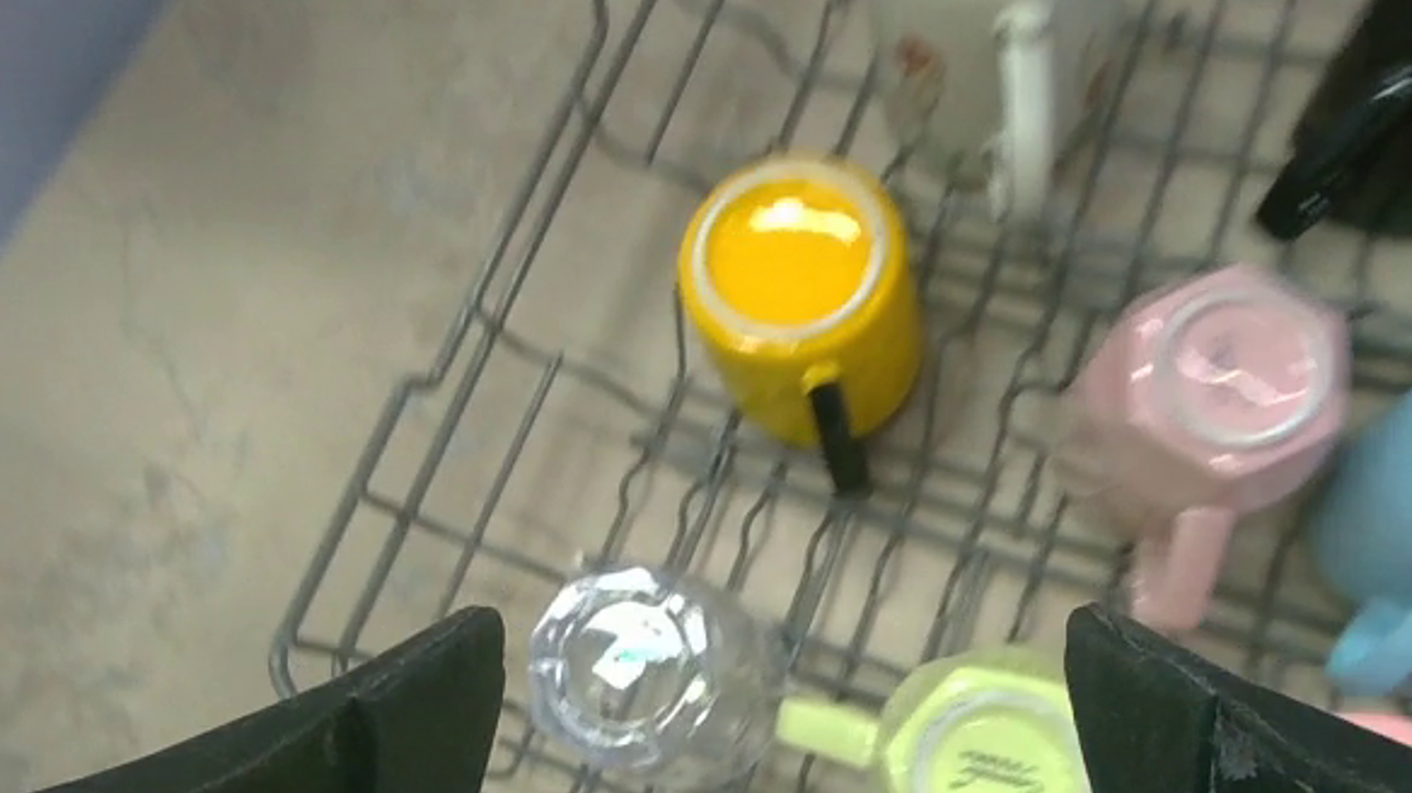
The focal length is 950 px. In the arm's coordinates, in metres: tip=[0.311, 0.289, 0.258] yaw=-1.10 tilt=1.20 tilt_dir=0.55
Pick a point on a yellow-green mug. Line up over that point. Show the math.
Yellow-green mug: at (970, 753)
Going straight down, the gripper lands at: (878, 717)
Gap right in the image ~ 0.027 m
Gap up in the image ~ -0.011 m
Image right, in the arm's axes = (cos(yaw), sin(yaw)) = (cos(-1.10), sin(-1.10)) = (0.454, -0.891)
Image up, in the arm's axes = (-sin(yaw), cos(yaw)) = (0.891, 0.454)
Move = gap right * image right + gap up * image up = 0.027 * (0.454, -0.891) + (-0.011) * (0.891, 0.454) = (0.002, -0.029) m
Goal = tip + move = (0.311, 0.289) + (0.002, -0.029) = (0.313, 0.260) m
Length of the move = sqrt(0.002**2 + (-0.029)**2) = 0.029 m
Lined up to begin with (within 0.02 m)? 0.029 >= 0.02, so no
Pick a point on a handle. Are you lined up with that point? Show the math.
Handle: at (1314, 175)
Going straight down, the gripper lands at: (878, 717)
Gap right in the image ~ 0.161 m
Gap up in the image ~ 0.194 m
Image right, in the arm's axes = (cos(yaw), sin(yaw)) = (cos(-1.10), sin(-1.10)) = (0.454, -0.891)
Image up, in the arm's axes = (-sin(yaw), cos(yaw)) = (0.891, 0.454)
Move = gap right * image right + gap up * image up = 0.161 * (0.454, -0.891) + 0.194 * (0.891, 0.454) = (0.246, -0.055) m
Goal = tip + move = (0.311, 0.289) + (0.246, -0.055) = (0.557, 0.234) m
Length of the move = sqrt(0.246**2 + (-0.055)**2) = 0.252 m
Lined up (within 0.02 m)? 0.252 >= 0.02, so no
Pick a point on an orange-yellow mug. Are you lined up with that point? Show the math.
Orange-yellow mug: at (791, 264)
Going straight down, the gripper lands at: (878, 717)
Gap right in the image ~ -0.026 m
Gap up in the image ~ 0.158 m
Image right, in the arm's axes = (cos(yaw), sin(yaw)) = (cos(-1.10), sin(-1.10)) = (0.454, -0.891)
Image up, in the arm's axes = (-sin(yaw), cos(yaw)) = (0.891, 0.454)
Move = gap right * image right + gap up * image up = -0.026 * (0.454, -0.891) + 0.158 * (0.891, 0.454) = (0.129, 0.095) m
Goal = tip + move = (0.311, 0.289) + (0.129, 0.095) = (0.440, 0.384) m
Length of the move = sqrt(0.129**2 + 0.095**2) = 0.160 m
Lined up (within 0.02 m)? 0.160 >= 0.02, so no
